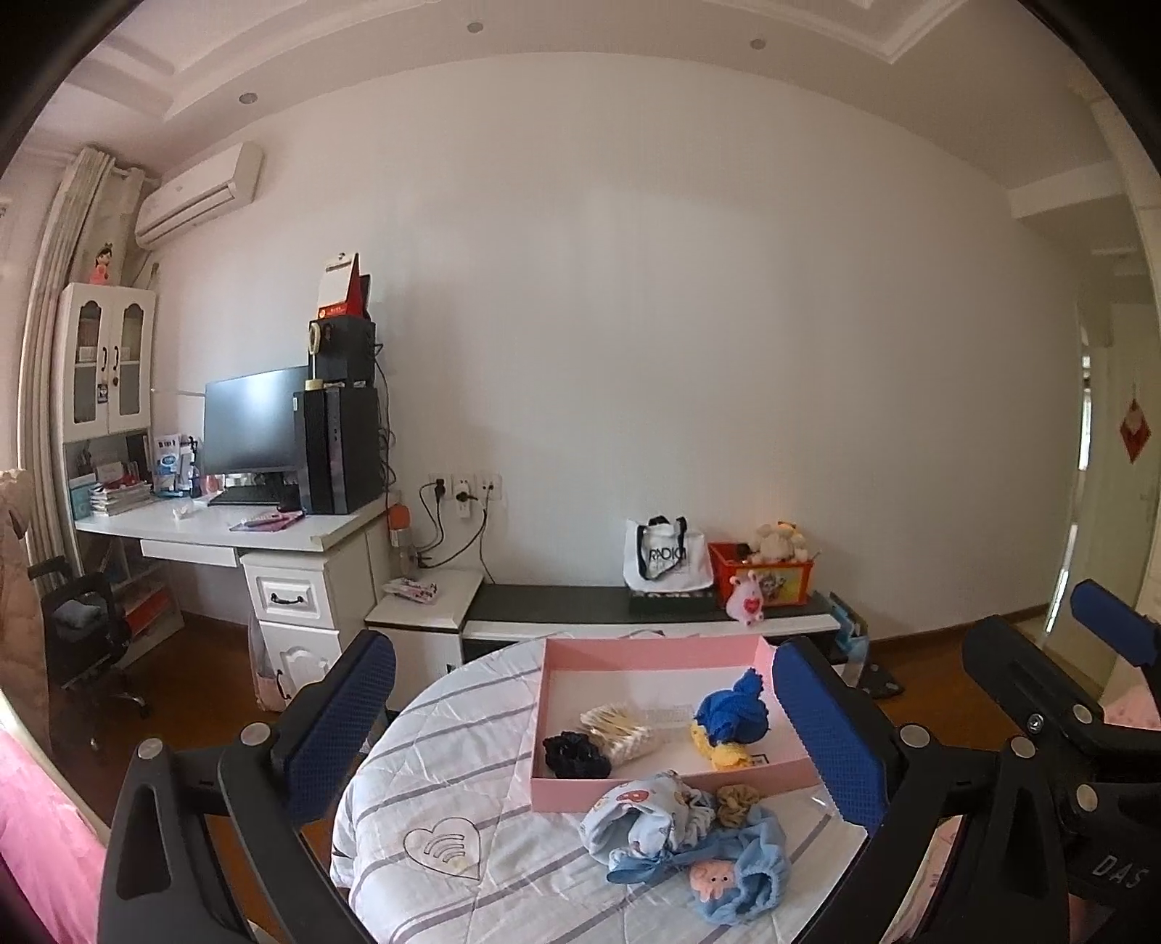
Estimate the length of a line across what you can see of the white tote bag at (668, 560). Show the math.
Real size: about 25.1 cm
Endpoints: (668, 519), (668, 592)
Size in the image = 592 - 519 = 73 px
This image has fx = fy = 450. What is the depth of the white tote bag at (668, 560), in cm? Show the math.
Distance from the camera = focal length * real size / size in the image = 450 * 25.1 / 73 = 154.7 cm
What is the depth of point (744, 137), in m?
1.31
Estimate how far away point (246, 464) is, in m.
1.40
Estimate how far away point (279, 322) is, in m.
1.43
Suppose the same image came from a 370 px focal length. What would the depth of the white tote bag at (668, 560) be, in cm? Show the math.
Distance from the camera = focal length * real size / size in the image = 370 * 25.1 / 73 = 127.2 cm
